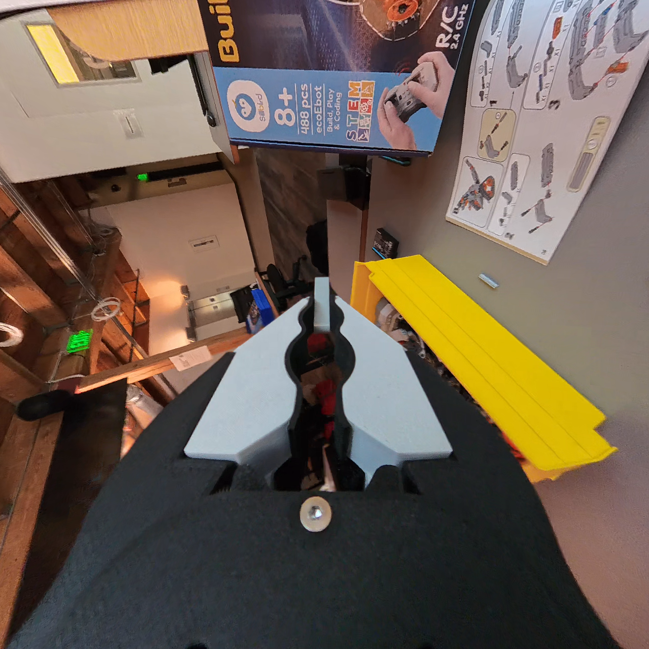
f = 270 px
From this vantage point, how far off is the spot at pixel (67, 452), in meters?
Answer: 2.577m
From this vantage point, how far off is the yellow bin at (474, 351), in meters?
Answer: 0.274m
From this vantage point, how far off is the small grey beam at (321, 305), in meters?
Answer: 0.136m
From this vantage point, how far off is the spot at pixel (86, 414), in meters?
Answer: 2.831m
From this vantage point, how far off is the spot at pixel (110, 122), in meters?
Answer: 3.254m
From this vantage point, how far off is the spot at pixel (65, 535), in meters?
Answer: 2.148m
